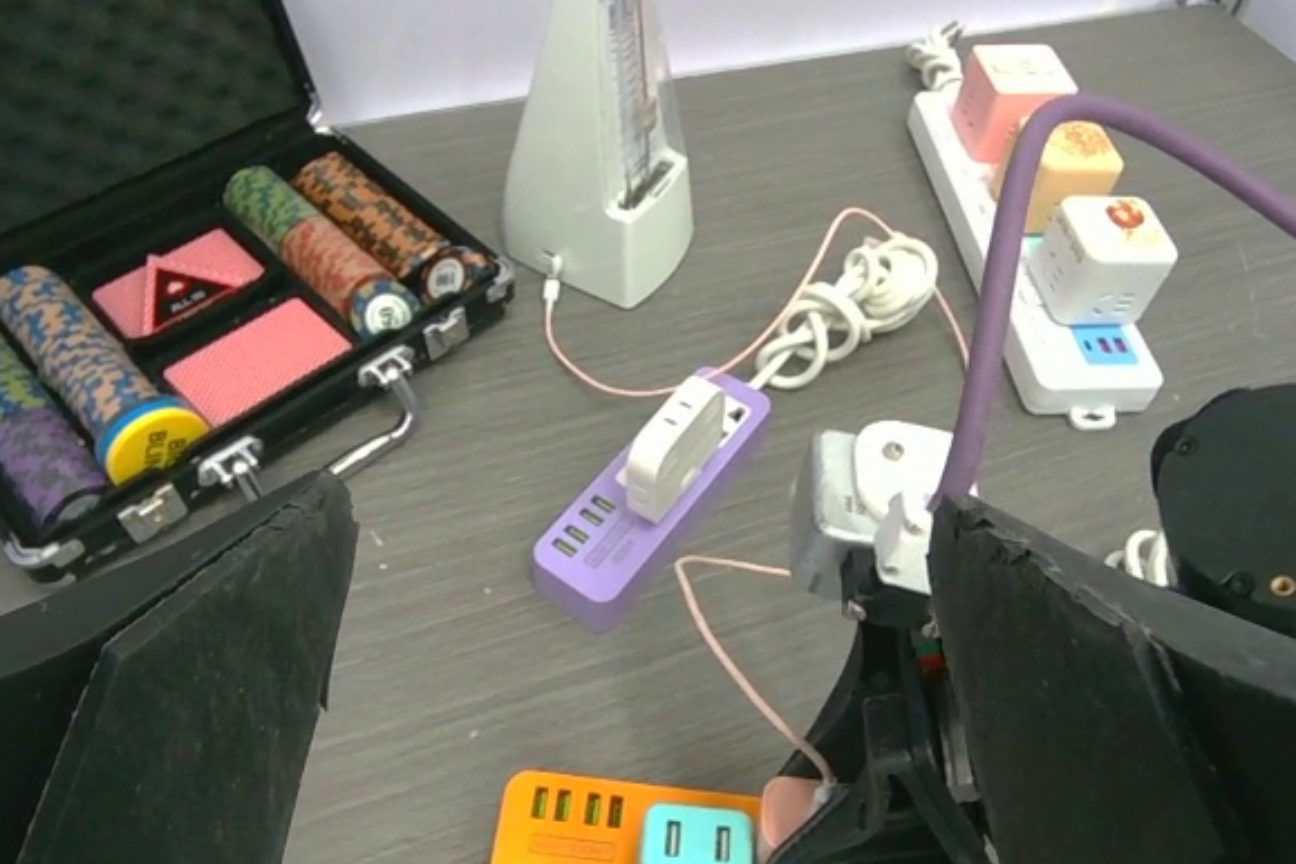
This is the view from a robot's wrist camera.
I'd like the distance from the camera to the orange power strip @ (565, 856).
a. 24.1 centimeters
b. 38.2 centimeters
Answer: b
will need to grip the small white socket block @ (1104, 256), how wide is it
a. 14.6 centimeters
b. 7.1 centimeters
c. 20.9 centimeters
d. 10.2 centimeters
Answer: b
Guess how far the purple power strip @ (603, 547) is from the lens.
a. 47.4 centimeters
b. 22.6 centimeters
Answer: a
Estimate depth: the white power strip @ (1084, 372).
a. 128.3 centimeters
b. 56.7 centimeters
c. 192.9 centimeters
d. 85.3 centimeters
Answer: b
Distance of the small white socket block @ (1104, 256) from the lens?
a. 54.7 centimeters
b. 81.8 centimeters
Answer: a
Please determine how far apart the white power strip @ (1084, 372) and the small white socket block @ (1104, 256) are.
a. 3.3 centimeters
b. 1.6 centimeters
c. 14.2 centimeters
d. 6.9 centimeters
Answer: d
